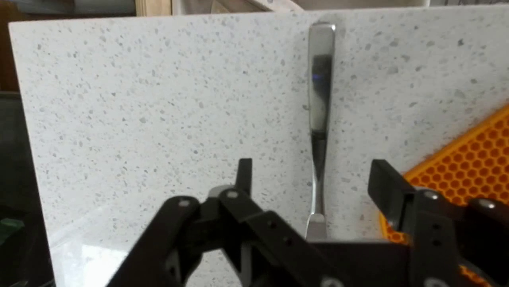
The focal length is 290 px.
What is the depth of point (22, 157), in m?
0.777
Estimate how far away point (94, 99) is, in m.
0.220
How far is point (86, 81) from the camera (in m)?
0.218
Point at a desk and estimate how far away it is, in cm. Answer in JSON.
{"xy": [159, 120], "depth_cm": 21.1}
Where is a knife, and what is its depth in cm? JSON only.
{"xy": [321, 87], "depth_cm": 17.7}
